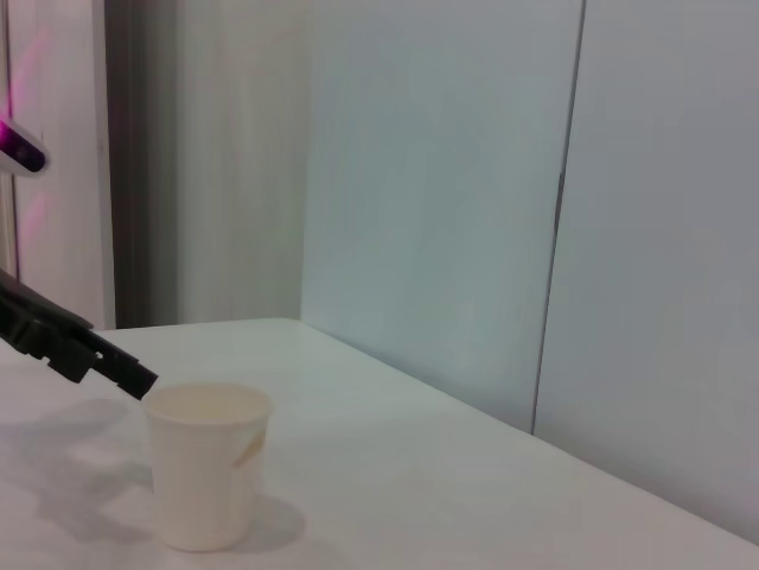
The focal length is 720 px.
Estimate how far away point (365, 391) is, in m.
0.681
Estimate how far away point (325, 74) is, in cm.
80.4
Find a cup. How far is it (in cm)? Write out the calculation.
Location: (206, 426)
Edges: (153, 471), (258, 462)
Size in pixels = sqrt((258 - 153)^2 + (471 - 462)^2) = 105 px
Physical size: about 5.8 cm
Distance from the camera = focal length * physical size / size in pixels = 720 * 5.8 / 105 = 39.8 cm
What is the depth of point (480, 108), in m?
0.613
